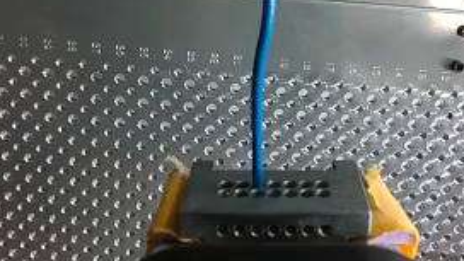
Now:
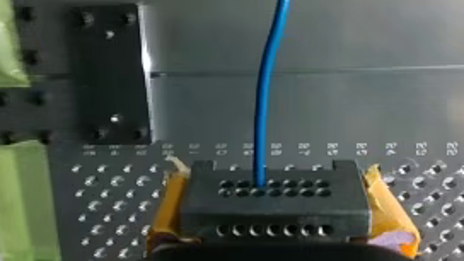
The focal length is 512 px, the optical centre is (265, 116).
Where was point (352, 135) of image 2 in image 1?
[136, 37]
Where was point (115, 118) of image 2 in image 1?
out of view
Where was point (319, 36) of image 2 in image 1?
out of view
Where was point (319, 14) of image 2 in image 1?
out of view
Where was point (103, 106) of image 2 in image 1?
out of view
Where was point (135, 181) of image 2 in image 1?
out of view
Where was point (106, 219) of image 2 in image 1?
out of view
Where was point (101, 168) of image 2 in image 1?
out of view
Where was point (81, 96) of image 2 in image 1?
out of view
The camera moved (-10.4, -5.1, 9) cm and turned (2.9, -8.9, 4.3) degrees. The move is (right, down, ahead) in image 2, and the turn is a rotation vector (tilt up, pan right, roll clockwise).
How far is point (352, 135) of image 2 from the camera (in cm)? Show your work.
Match in image 1: (136, 37)
Lens distortion: small
With the camera's turn undone = (136, 37) rotated by (-2.9, 8.9, -4.3) degrees = (214, 72)
Shift in x = 214 - 352 = -138 px
Pixels from centre = 214 - 265 = -51 px
Depth = (focal length * move right - pixels from centre * move ahead) / shift = (512 * (-10.4) - (-51) * 9) / (-138) = (-5324.8 - (-459)) / (-138) = -4865.8 / (-138) = 35.3 cm
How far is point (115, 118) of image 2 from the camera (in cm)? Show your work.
Match in image 1: out of view, so can't triangulate
Estimated depth: about 36.7 cm
